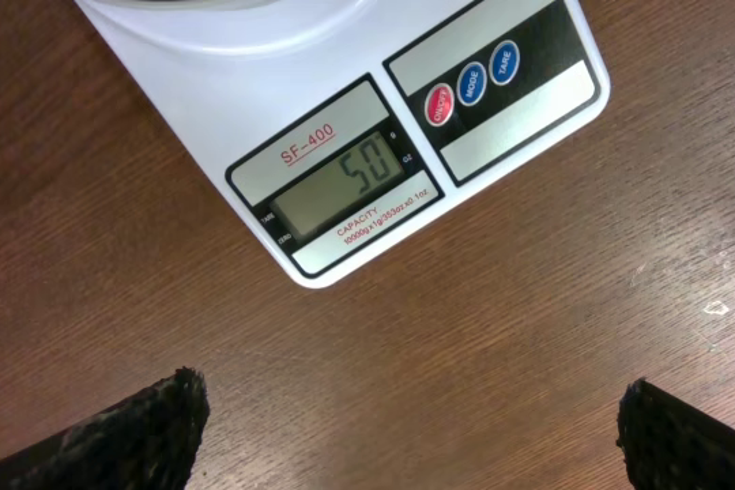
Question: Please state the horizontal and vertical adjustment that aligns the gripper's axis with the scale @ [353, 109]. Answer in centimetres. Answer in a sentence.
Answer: It's 3 cm left and 5 cm up in the gripper's frame.

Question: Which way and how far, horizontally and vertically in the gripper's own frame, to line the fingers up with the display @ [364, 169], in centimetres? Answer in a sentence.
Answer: It's 2 cm left and 2 cm up in the gripper's frame.

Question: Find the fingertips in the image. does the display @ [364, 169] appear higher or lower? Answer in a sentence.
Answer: The display @ [364, 169] is higher in the image.

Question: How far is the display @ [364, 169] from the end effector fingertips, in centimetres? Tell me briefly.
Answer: The fingertips are 10 cm from the display @ [364, 169].

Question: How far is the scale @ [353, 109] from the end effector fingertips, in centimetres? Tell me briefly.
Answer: The fingertips are 11 cm from the scale @ [353, 109].

